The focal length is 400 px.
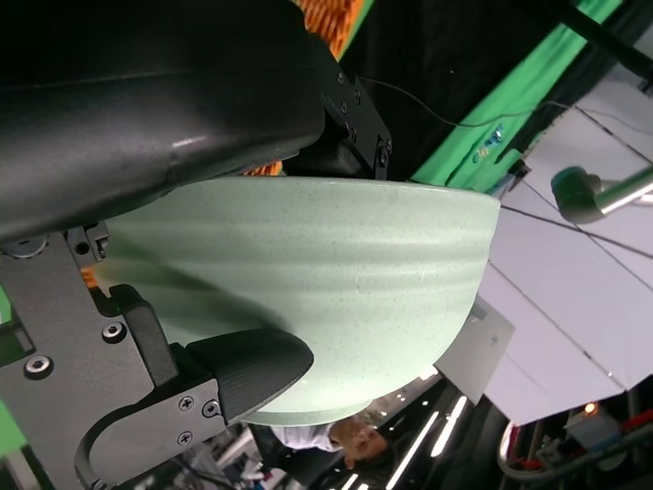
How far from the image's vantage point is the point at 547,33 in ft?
2.157

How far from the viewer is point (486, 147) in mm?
893

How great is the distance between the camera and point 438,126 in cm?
80.1

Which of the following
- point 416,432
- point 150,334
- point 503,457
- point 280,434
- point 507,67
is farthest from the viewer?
point 416,432

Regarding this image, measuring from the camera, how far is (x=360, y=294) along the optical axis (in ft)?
0.368

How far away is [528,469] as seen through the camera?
407.4cm

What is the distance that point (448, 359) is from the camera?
4.039 ft

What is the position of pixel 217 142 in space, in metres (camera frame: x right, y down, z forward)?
(-0.018, -0.016, 0.063)

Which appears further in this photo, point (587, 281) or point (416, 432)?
point (416, 432)

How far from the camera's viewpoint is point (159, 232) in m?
0.101

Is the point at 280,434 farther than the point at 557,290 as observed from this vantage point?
No

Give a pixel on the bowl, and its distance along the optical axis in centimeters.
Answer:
(306, 276), 10.8 centimeters

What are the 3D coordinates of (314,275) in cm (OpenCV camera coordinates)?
(-0.5, 0.8, 10.8)

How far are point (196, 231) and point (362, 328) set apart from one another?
0.178 feet

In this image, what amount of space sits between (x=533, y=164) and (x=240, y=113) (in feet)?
6.025

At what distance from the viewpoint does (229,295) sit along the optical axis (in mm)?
111

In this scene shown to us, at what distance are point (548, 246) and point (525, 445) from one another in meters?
3.620

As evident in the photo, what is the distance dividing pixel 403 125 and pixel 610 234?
1.301 meters
